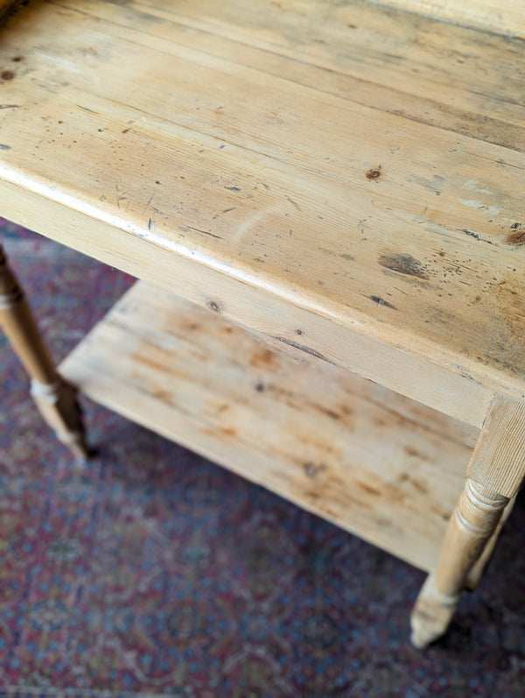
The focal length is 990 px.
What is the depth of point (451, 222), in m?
1.38
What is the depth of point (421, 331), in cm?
127.1
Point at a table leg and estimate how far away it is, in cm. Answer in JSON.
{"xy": [474, 518], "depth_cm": 149.1}
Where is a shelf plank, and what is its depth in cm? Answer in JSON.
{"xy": [281, 419], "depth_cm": 198.2}
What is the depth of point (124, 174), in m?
1.42
